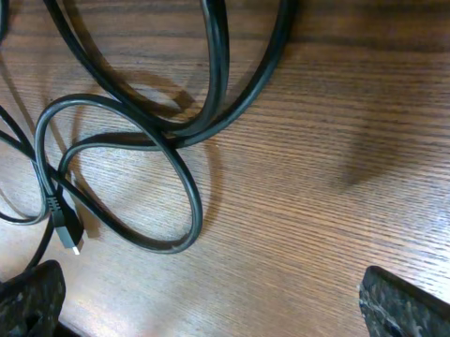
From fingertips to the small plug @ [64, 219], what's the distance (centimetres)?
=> It measures 17.1 centimetres.
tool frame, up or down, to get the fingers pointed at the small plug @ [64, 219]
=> Move down.
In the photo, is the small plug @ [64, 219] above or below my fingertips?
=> The small plug @ [64, 219] appears above the fingertips in the photo.
